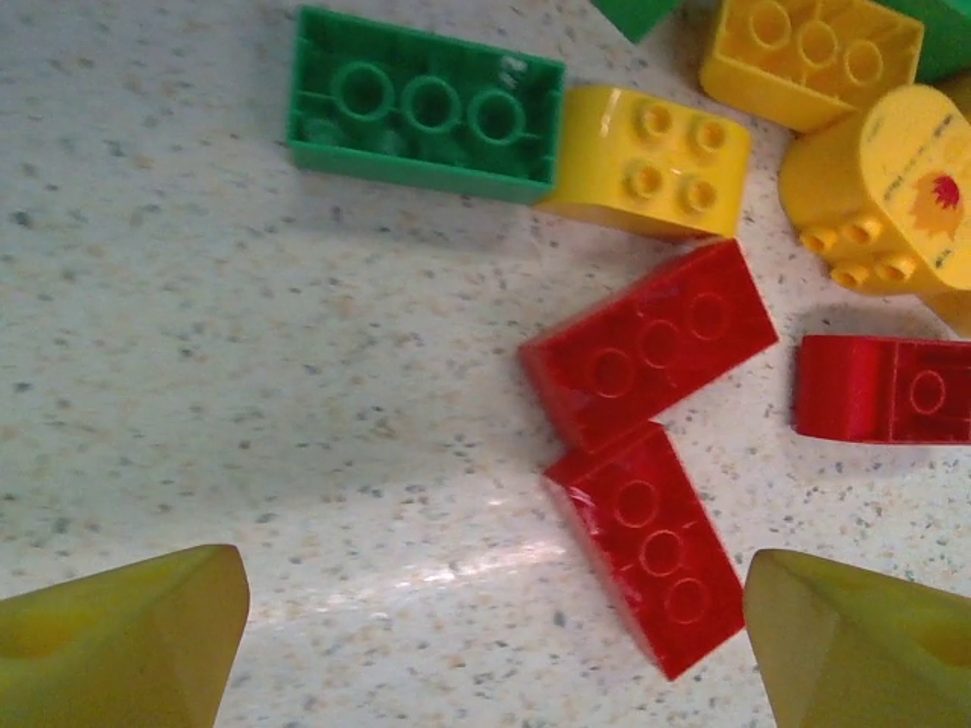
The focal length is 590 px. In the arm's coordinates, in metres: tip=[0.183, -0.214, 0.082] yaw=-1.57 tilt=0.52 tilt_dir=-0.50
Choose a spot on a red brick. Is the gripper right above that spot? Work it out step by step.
Red brick: pixel (653, 554)
Spot straight below the gripper: (424, 480)
Offset right in the picture ≈ 0.059 m
Offset up in the picture ≈ -0.018 m
Picture right, in the arm's axes = (cos(yaw), sin(yaw)) = (cos(-1.57), sin(-1.57)) = (0.001, -1.000)
Picture up, in the arm's axes = (-sin(yaw), cos(yaw)) = (1.000, 0.001)
Move = offset right · picture right + offset up · picture up = 0.059 · (0.001, -1.000) + (-0.018) · (1.000, 0.001) = (-0.018, -0.059) m
Target = tip + move = (0.183, -0.214) + (-0.018, -0.059) = (0.165, -0.273) m
Distance to move = √((-0.018)² + (-0.059)²) = 0.062 m
Lined up (within 0.02 m)? 0.062 ≥ 0.02, so no
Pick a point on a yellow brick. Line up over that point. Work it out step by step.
Yellow brick: pixel (645, 160)
Spot straight below the gripper: (424, 480)
Offset right in the picture ≈ 0.055 m
Offset up in the picture ≈ 0.087 m
Picture right, in the arm's axes = (cos(yaw), sin(yaw)) = (cos(-1.57), sin(-1.57)) = (0.001, -1.000)
Picture up, in the arm's axes = (-sin(yaw), cos(yaw)) = (1.000, 0.001)
Move = offset right · picture right + offset up · picture up = 0.055 · (0.001, -1.000) + 0.087 · (1.000, 0.001) = (0.087, -0.055) m
Target = tip + move = (0.183, -0.214) + (0.087, -0.055) = (0.270, -0.269) m
Distance to move = √(0.087² + (-0.055)²) = 0.103 m
Already lined up (within 0.02 m)? 0.103 ≥ 0.02, so no
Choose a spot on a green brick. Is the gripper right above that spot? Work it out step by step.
Green brick: pixel (427, 106)
Spot straight below the gripper: (424, 480)
Offset right in the picture ≈ -0.002 m
Offset up in the picture ≈ 0.096 m
Picture right, in the arm's axes = (cos(yaw), sin(yaw)) = (cos(-1.57), sin(-1.57)) = (0.001, -1.000)
Picture up, in the arm's axes = (-sin(yaw), cos(yaw)) = (1.000, 0.001)
Move = offset right · picture right + offset up · picture up = -0.002 · (0.001, -1.000) + 0.096 · (1.000, 0.001) = (0.096, 0.002) m
Target = tip + move = (0.183, -0.214) + (0.096, 0.002) = (0.279, -0.212) m
Distance to move = √(0.096² + 0.002²) = 0.096 m
Lined up (within 0.02 m)? 0.096 ≥ 0.02, so no
